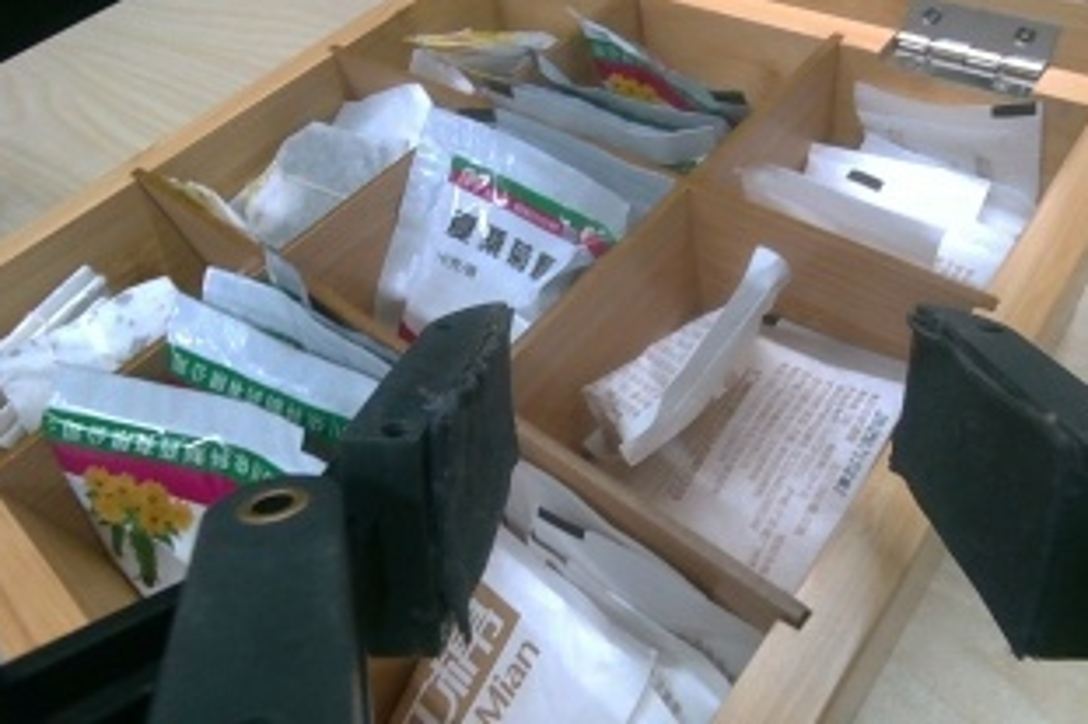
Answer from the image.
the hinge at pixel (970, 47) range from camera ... 0.194 m
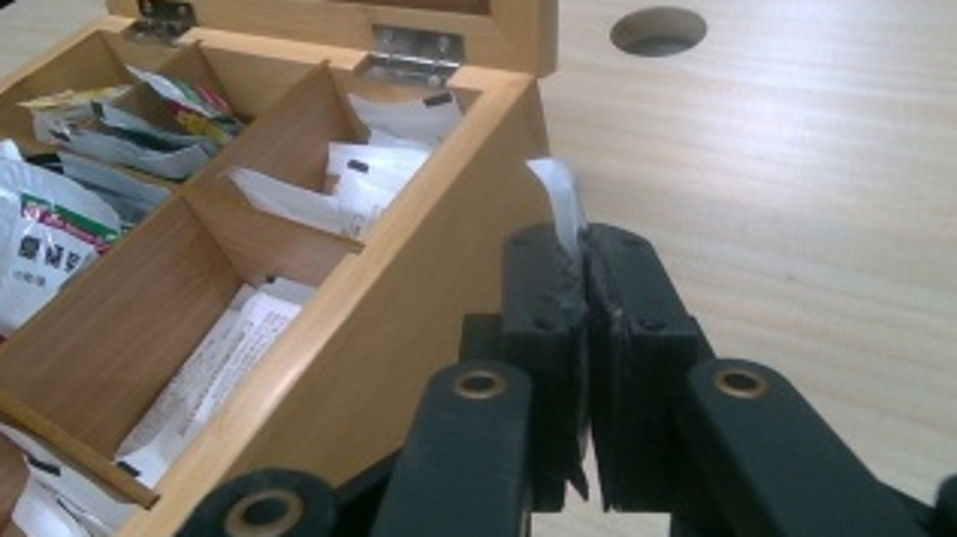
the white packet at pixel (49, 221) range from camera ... 0.206 m
